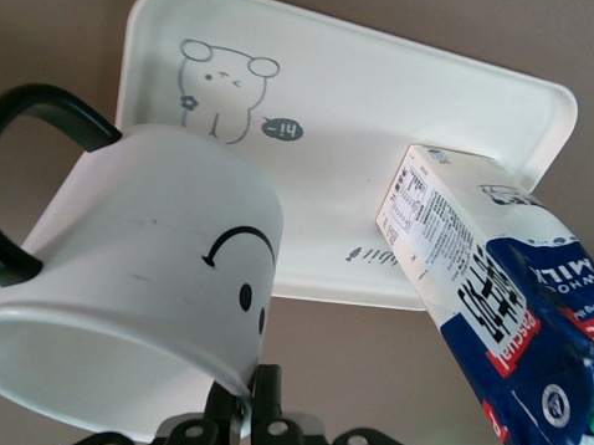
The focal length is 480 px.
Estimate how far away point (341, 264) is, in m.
0.398
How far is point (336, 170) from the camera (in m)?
0.343
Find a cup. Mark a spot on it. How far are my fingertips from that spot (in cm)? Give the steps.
Where the fingertips would meet: pixel (249, 392), depth ≈ 16.4 cm
Cup: pixel (131, 303), depth ≈ 11.7 cm
Ahead = object depth - fingertip depth = 11.7 - 16.4 = -4.7 cm
Right of the fingertips ≈ -2.6 cm
Down from the fingertips ≈ -4.0 cm
Total distance = √(ahead² + right² + down²) = √((-4.7)² + (-2.6)² + (-4.0)²) = 6.7 cm
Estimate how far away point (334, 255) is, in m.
0.391
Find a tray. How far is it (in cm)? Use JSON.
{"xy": [321, 98], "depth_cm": 30.8}
